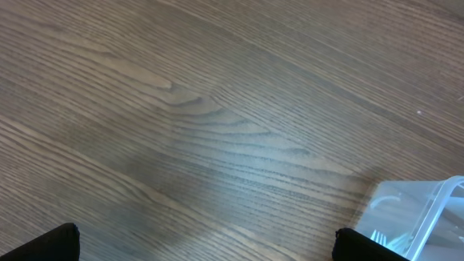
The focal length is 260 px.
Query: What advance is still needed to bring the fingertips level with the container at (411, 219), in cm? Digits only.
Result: 11.4
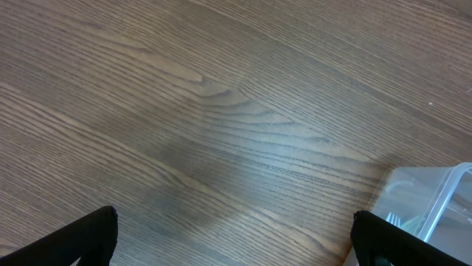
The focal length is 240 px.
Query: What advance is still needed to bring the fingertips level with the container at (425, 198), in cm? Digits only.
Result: 11.7
